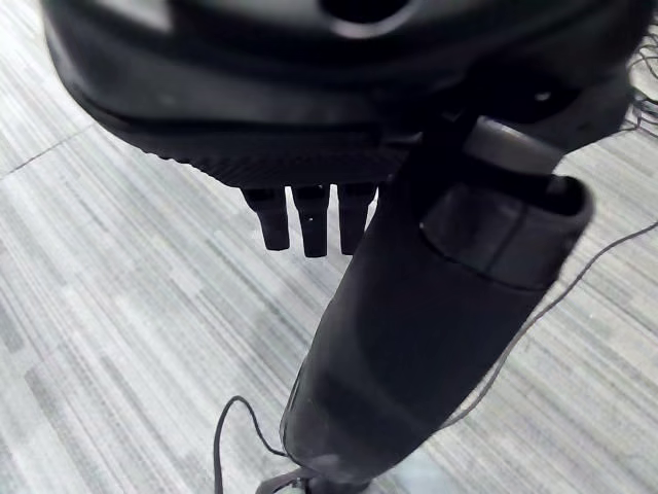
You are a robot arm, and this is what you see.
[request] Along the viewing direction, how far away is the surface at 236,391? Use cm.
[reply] The camera is separated from the surface at 236,391 by 61.2 centimetres.
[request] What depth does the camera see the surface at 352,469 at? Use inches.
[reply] The z-distance from the camera to the surface at 352,469 is 4.5 inches.
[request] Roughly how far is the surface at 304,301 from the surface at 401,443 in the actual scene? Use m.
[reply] Measured point to point, the surface at 304,301 and the surface at 401,443 are 0.594 metres apart.
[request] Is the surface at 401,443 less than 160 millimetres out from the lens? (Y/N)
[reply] Y
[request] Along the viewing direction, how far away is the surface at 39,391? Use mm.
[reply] The surface at 39,391 sits 603 millimetres from the camera.
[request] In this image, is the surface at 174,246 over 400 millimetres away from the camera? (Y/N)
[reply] Y
